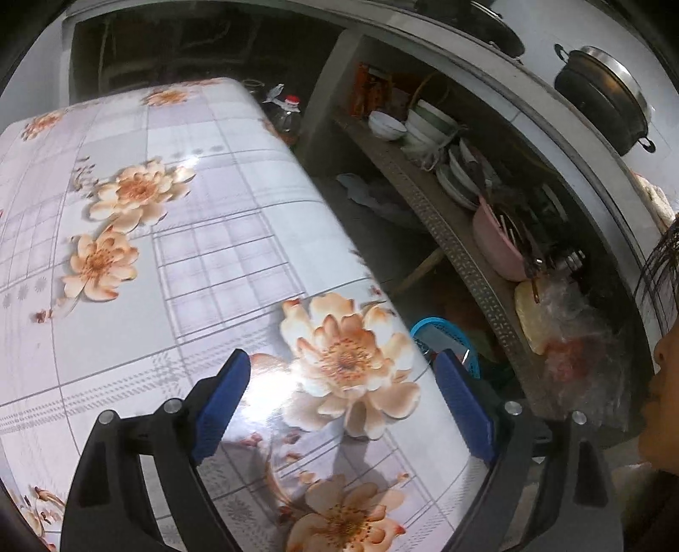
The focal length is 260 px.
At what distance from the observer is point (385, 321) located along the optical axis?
0.698 feet

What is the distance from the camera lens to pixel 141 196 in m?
0.18

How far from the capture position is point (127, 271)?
5.68 inches

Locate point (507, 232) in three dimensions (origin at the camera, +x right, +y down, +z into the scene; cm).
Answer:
(38.8, -12.2, 50.5)

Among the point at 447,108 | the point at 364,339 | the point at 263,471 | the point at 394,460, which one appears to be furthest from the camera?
the point at 447,108

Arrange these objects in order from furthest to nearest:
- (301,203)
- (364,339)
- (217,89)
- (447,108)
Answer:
(447,108) > (217,89) > (301,203) > (364,339)

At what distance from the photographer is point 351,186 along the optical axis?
108.2 centimetres

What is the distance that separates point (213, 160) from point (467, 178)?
0.64 meters

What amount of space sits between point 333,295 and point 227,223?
0.358 ft

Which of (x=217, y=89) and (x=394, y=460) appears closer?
(x=394, y=460)

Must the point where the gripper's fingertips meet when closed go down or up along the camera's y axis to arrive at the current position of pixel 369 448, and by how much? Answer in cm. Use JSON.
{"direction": "down", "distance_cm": 7.6}

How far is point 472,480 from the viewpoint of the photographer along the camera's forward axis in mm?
159

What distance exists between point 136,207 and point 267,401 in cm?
19.7

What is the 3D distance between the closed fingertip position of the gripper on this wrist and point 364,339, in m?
0.07

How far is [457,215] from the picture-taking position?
63.9 cm

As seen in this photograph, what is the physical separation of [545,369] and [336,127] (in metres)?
1.02

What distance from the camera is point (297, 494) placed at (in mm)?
120

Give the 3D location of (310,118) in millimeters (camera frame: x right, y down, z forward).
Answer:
(-108, -629, 836)

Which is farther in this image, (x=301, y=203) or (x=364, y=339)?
(x=301, y=203)

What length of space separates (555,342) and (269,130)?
0.71m

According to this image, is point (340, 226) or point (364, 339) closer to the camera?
point (364, 339)

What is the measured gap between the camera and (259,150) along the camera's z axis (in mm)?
272

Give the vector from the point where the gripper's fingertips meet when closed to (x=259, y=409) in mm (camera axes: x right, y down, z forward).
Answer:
(-49, 41, 11)

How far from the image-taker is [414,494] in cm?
14.0

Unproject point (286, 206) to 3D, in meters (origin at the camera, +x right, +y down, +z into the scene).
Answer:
(-0.051, -0.075, 0.238)

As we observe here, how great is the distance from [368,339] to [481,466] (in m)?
0.17

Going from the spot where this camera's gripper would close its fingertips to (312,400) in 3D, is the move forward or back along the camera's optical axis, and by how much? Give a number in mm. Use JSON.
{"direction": "forward", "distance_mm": 27}
